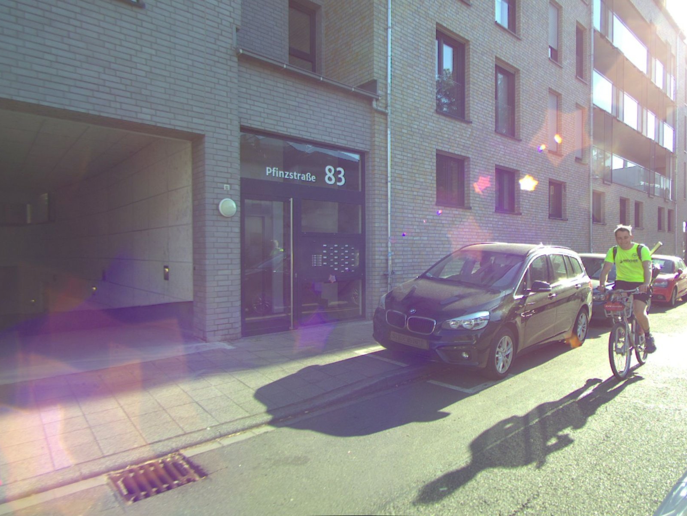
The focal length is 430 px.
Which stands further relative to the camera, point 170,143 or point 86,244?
point 86,244

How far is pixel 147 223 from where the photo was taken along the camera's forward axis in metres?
8.74

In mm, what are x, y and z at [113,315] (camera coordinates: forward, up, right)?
(11504, -1452, -6020)

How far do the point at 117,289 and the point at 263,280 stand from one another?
399 cm

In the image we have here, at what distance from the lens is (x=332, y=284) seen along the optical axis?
1025cm

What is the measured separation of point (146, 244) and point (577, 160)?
14.2 metres

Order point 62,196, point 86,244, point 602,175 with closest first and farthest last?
1. point 86,244
2. point 62,196
3. point 602,175

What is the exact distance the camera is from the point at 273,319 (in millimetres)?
8556

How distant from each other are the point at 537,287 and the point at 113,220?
32.8ft

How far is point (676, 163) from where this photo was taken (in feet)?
79.2

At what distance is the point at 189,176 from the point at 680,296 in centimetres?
1542

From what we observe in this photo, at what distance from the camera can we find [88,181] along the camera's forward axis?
12554 millimetres

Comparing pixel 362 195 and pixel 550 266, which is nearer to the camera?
pixel 550 266

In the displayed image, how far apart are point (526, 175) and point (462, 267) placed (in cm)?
692

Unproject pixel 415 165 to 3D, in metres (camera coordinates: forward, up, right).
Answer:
(9.41, 1.97, 1.62)

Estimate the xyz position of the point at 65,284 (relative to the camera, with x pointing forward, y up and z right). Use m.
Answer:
(14.27, -0.84, -8.99)

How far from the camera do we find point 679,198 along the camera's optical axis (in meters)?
23.9

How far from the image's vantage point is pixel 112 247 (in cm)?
1106

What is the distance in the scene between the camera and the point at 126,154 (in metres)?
9.84

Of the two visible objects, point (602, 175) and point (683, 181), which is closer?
point (602, 175)

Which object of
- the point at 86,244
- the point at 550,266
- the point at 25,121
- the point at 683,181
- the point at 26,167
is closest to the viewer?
the point at 550,266

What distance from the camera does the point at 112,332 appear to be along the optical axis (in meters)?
7.29

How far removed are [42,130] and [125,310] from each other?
4.39 m
